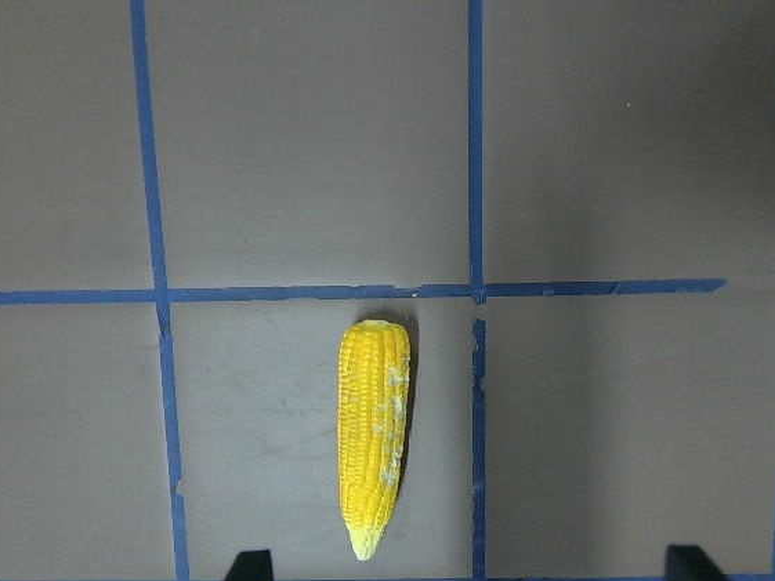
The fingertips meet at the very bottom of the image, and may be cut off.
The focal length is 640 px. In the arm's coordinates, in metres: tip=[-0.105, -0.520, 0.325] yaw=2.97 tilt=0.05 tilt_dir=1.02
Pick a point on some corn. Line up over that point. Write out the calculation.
Corn: pixel (375, 351)
Spot straight below the gripper: (438, 343)
Offset right in the image ~ -0.045 m
Offset up in the image ~ 0.002 m
Image right, in the arm's axes = (cos(yaw), sin(yaw)) = (cos(2.97), sin(2.97)) = (-0.985, 0.171)
Image up, in the arm's axes = (-sin(yaw), cos(yaw)) = (-0.171, -0.985)
Move = offset right * image right + offset up * image up = -0.045 * (-0.985, 0.171) + 0.002 * (-0.171, -0.985) = (0.044, -0.010) m
New position = tip + move = (-0.105, -0.520) + (0.044, -0.010) = (-0.061, -0.530) m
Distance to move = sqrt(0.044**2 + (-0.010)**2) = 0.045 m
Lined up before moving (within 0.02 m)? 0.045 >= 0.02, so no
